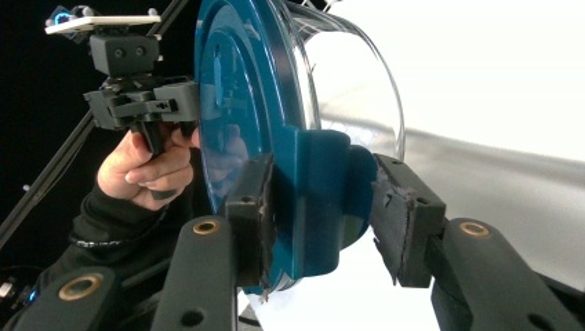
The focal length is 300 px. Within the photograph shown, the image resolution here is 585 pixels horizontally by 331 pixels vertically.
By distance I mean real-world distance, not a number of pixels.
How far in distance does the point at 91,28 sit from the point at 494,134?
0.398m

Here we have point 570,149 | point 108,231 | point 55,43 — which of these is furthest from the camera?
point 55,43

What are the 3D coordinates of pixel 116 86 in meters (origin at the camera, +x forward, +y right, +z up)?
(0.242, -0.143, 0.064)

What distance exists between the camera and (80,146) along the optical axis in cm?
103.0

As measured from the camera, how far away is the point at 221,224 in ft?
0.234

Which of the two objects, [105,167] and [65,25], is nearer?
[65,25]

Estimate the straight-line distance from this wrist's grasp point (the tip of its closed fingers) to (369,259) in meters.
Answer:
0.294

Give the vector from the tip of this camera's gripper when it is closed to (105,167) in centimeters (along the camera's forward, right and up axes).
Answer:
(16.9, -18.5, 0.4)

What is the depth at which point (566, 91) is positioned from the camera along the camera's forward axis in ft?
0.998

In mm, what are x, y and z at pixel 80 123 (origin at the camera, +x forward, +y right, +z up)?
(1008, -715, 141)

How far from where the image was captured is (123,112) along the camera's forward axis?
0.211 m

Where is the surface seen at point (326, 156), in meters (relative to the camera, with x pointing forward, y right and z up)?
(0.091, 0.010, 0.003)

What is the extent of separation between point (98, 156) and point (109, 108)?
3.364 feet

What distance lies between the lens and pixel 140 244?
362 mm

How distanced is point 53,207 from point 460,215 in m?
1.285

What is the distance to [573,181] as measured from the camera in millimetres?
254

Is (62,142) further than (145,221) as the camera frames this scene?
Yes

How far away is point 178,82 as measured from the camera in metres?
0.274

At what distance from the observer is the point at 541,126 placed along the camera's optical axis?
296 millimetres

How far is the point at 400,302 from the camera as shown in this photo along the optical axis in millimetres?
315

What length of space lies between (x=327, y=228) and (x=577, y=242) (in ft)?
0.831

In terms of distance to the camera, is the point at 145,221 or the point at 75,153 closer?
the point at 145,221

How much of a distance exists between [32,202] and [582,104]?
1.355 meters

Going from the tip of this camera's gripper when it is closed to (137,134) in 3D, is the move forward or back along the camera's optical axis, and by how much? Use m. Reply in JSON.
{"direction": "forward", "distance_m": 0.131}

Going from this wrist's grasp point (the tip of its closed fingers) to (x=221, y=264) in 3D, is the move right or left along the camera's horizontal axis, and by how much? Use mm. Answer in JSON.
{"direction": "left", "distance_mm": 23}

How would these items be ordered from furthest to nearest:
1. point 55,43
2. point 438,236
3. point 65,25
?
point 55,43, point 65,25, point 438,236

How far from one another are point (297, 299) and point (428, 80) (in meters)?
0.378
